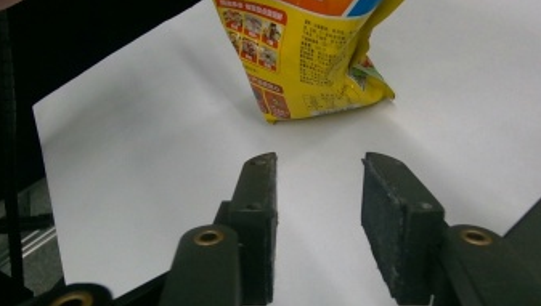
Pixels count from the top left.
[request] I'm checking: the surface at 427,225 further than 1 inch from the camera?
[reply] yep
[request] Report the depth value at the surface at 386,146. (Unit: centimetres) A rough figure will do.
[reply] 23 centimetres
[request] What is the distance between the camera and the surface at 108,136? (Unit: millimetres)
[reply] 338 millimetres
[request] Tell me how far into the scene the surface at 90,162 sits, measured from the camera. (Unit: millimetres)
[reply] 326 millimetres
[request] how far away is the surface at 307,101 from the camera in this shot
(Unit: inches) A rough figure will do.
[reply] 9 inches
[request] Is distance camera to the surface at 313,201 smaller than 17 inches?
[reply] yep
